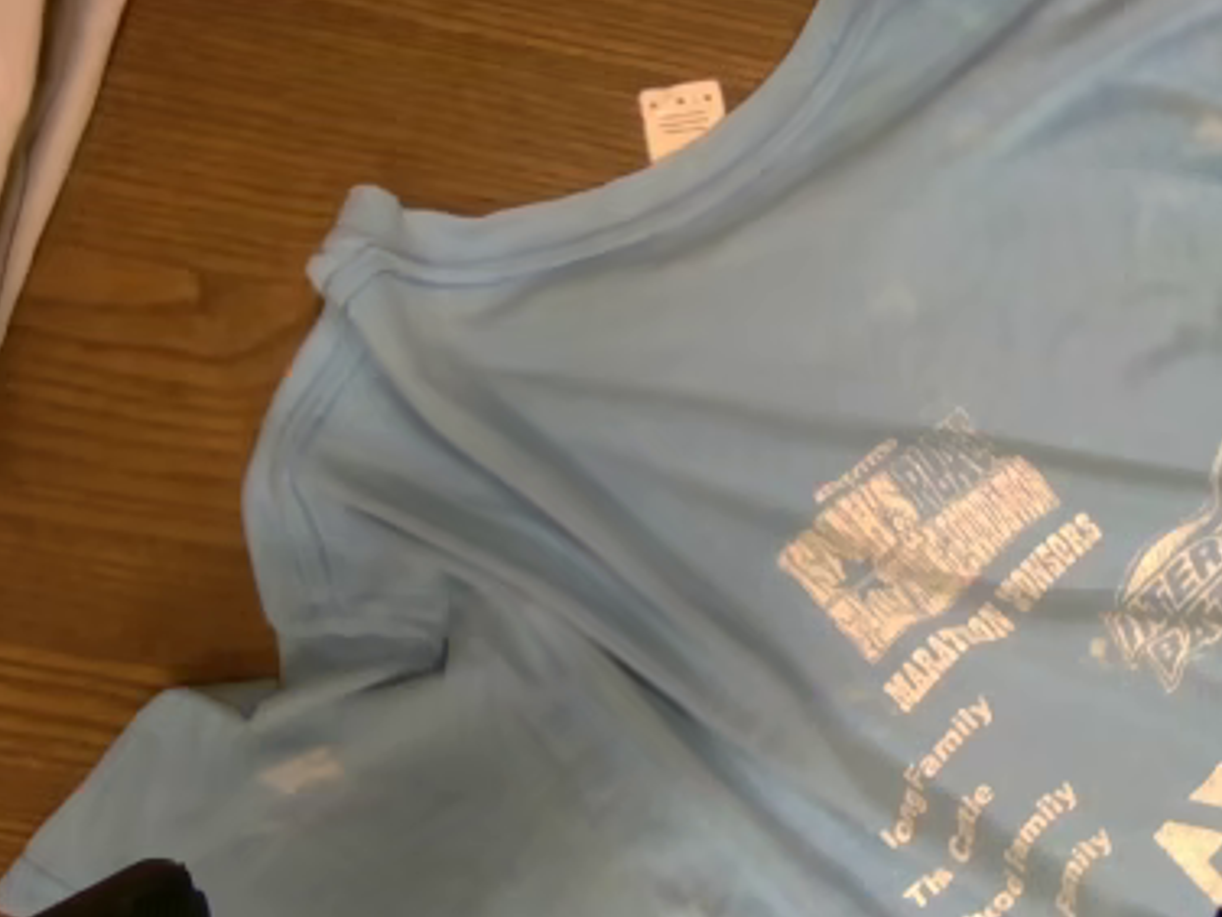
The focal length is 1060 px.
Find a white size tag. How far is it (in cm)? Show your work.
Location: (684, 108)
Edges: (643, 126), (724, 114)
Size in the image = sqrt((724 - 643)**2 + (126 - 114)**2) = 82 px
Real size ~ 2.6 cm
Distance = focal length * real size / size in the image = 1060 * 2.6 / 82 = 33.6 cm
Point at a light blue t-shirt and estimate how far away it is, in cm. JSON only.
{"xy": [879, 482], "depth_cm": 34.4}
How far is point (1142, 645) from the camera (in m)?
0.356
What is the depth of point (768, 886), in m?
0.344
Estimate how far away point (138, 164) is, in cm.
31.8
